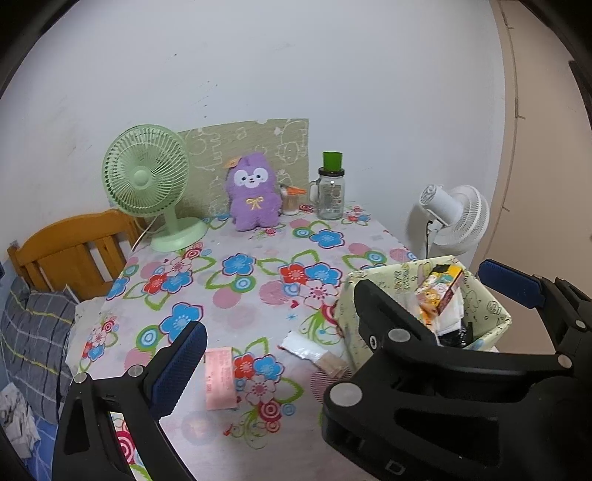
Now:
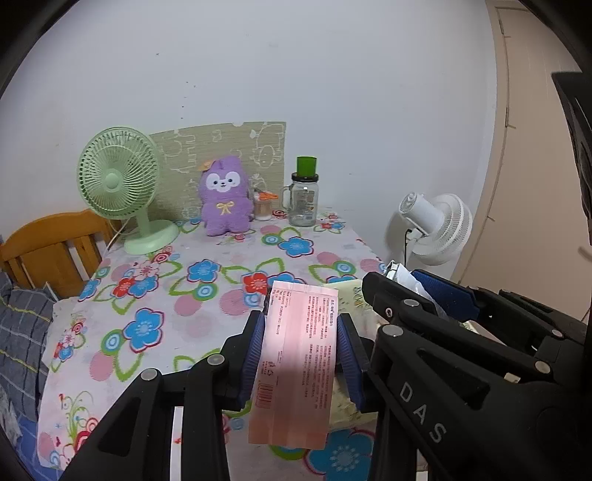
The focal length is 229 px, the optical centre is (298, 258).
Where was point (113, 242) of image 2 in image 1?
[140, 241]
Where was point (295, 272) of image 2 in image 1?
[330, 263]
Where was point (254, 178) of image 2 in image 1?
[279, 174]
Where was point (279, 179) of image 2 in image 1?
[304, 174]
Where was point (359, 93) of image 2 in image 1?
[377, 89]
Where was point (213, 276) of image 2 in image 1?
[249, 269]
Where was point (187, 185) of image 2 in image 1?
[213, 183]
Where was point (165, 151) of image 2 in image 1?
[189, 149]
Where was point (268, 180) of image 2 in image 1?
[293, 176]
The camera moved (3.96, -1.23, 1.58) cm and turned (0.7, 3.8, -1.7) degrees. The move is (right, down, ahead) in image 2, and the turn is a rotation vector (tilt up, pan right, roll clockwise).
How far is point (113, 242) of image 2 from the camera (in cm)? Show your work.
Same point in image 1: (140, 241)
Lens distortion: too large to triangulate
Depth ≈ 54.6 cm
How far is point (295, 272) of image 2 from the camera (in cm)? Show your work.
Same point in image 1: (330, 263)
Lens distortion: small
With the camera's turn undone = (330, 263) rotated by (-0.7, -3.8, 1.7) degrees = (314, 266)
Disparity in x = 314 - 295 = 19 px
Pixels from centre = 314 - 298 = 16 px
Depth = (focal length * move right - pixels from centre * move ahead) / disparity = (229 * 3.96 - 16 * 1.58) / 19 = (906.84 - 25.28) / 19 = 881.56 / 19 = 46.4 cm
